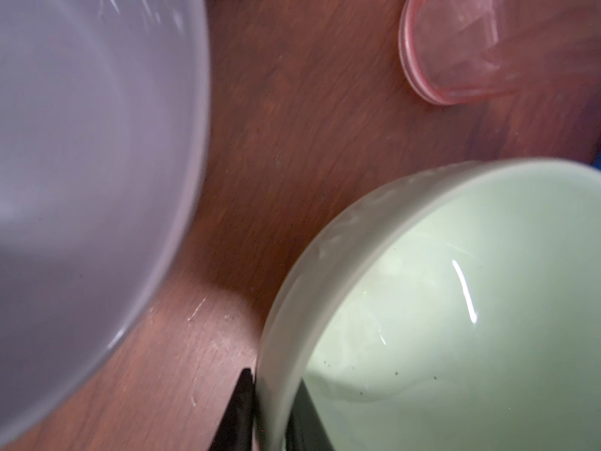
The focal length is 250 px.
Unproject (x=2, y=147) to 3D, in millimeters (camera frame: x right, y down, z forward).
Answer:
(-112, -28, 83)

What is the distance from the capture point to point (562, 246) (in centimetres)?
10.9

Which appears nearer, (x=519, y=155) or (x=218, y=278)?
(x=218, y=278)

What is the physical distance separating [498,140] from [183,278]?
189mm

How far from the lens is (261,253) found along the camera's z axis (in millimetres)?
125

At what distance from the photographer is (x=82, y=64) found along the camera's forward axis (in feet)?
0.291

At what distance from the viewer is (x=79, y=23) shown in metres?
0.087

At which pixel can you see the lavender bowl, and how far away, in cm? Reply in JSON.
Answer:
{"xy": [33, 156], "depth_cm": 8.7}

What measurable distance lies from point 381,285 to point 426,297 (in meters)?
0.025

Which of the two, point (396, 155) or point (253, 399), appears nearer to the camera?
point (253, 399)

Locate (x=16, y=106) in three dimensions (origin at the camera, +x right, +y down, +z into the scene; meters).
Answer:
(-0.106, -0.042, 0.083)

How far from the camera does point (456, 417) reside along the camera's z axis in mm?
132

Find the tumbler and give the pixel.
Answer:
(463, 58)

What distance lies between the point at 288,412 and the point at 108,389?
0.104m

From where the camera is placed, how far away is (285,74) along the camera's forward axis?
0.118m

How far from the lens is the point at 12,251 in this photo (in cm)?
8.8

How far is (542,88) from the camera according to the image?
16.7 cm

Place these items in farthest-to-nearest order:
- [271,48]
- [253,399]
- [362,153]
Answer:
[362,153]
[271,48]
[253,399]

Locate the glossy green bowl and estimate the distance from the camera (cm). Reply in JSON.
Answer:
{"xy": [482, 312], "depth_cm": 13.6}
